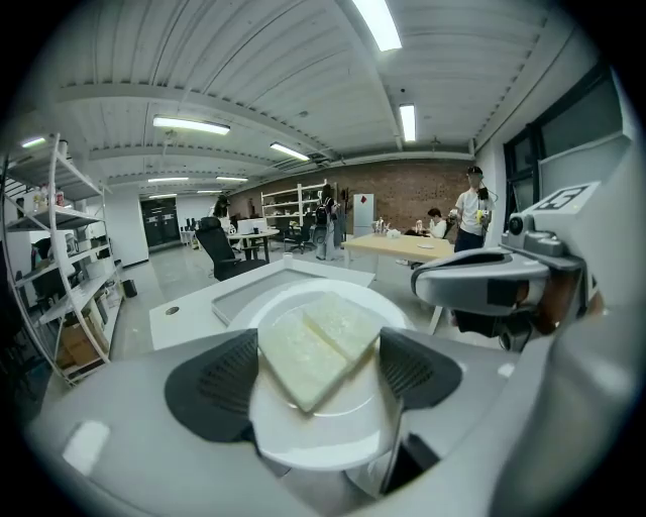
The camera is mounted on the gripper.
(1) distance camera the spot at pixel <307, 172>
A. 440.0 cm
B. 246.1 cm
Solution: A. 440.0 cm
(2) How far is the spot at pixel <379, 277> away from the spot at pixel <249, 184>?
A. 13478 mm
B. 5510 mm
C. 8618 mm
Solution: B. 5510 mm
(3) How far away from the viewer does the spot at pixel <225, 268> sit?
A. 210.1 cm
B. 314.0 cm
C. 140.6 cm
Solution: C. 140.6 cm
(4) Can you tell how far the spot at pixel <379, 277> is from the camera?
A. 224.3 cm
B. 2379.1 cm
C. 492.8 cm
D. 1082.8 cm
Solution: A. 224.3 cm
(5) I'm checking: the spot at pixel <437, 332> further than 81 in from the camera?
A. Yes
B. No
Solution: B. No
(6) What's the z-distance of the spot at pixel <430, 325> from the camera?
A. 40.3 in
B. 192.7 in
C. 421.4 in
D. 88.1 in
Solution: A. 40.3 in
